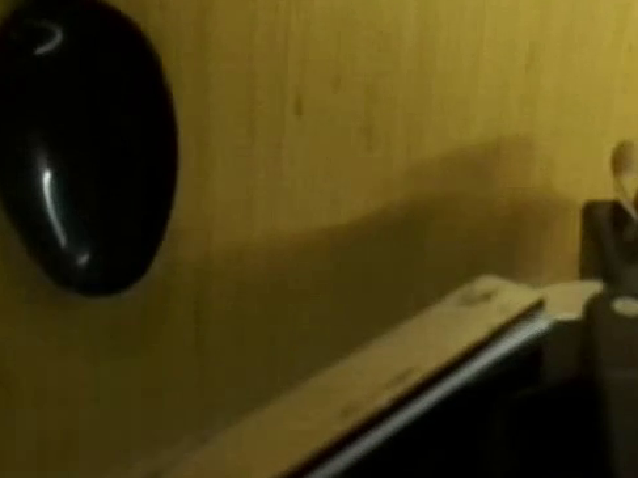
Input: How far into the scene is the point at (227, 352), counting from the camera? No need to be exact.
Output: 22 cm.
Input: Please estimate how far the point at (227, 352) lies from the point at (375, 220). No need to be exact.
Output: 5 cm.
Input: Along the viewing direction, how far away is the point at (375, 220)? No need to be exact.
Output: 20 cm.
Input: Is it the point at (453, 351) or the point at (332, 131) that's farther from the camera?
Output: The point at (332, 131).
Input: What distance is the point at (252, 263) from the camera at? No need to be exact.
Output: 21 cm.
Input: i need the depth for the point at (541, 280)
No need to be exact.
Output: 21 cm.
